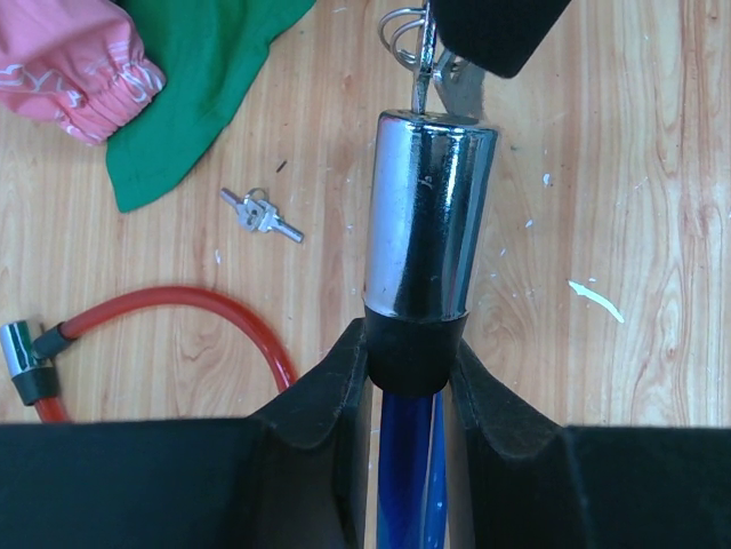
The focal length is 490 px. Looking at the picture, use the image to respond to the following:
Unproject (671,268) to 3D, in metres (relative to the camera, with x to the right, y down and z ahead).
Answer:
(0.156, -0.003, 0.236)

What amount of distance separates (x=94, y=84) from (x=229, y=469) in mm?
376

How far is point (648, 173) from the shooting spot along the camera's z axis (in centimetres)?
24.4

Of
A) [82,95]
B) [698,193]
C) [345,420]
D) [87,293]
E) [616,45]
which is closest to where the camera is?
[345,420]

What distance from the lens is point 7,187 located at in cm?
43.1

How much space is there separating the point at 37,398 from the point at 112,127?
0.200 m

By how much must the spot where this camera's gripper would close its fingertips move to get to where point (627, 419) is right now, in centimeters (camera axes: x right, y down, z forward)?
(11.9, 5.4, 9.0)

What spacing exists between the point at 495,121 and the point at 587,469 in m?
0.269

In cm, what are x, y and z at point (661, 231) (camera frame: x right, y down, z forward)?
(15.3, -2.2, 23.9)

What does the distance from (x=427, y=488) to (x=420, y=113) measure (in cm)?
9.0

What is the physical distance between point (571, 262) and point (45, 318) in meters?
0.386

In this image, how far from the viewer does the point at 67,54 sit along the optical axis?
319mm

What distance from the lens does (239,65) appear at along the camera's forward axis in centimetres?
34.4

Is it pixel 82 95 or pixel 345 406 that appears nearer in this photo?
pixel 345 406

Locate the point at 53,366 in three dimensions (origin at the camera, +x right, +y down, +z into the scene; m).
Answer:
(-0.230, 0.069, 0.390)

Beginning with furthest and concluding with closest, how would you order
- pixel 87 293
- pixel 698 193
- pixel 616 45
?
1. pixel 87 293
2. pixel 616 45
3. pixel 698 193

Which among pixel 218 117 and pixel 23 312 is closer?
pixel 218 117

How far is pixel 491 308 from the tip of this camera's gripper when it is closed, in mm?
134

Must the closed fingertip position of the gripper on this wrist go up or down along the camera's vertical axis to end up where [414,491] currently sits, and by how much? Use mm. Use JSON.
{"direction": "down", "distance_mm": 33}

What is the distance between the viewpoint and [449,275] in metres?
0.098

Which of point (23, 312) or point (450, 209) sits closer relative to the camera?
point (450, 209)

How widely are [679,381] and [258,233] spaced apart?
0.859ft

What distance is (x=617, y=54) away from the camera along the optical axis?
0.836 feet

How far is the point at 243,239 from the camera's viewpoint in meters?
0.338

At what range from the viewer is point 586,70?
0.261 meters

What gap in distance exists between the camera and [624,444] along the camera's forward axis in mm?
33

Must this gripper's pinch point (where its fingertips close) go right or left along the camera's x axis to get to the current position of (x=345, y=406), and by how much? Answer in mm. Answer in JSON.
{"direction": "left", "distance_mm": 19}
